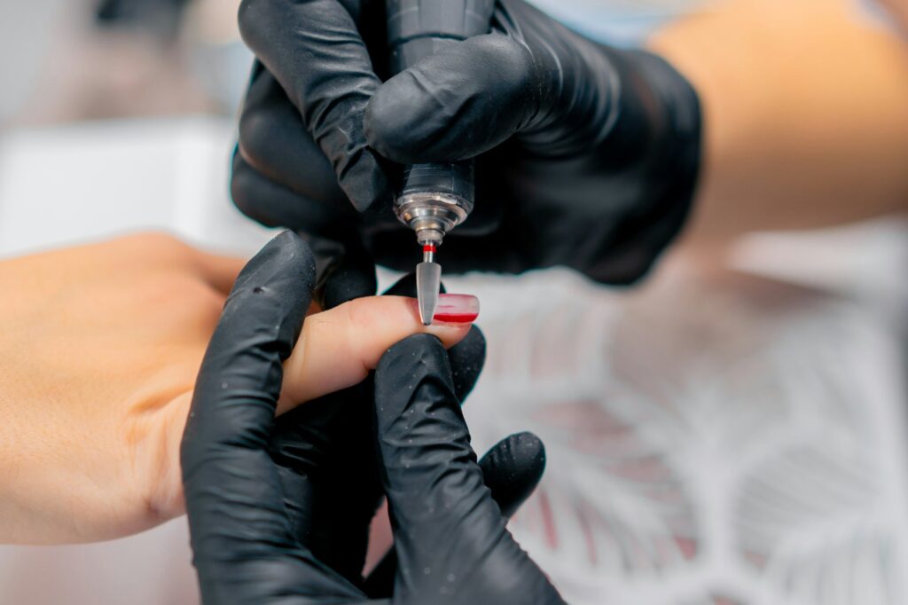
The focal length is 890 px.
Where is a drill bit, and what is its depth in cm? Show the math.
Pixel: (427, 284)
Endpoints: (426, 325), (429, 243)
Apparent size = √((429 - 426)² + (325 - 243)²) = 82 px
True size ≈ 2.1 cm
Distance from the camera = focal length × true size / apparent size = 890 × 2.1 / 82 = 22.8 cm
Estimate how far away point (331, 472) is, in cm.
24.3
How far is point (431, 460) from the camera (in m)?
0.218
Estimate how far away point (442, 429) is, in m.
0.223
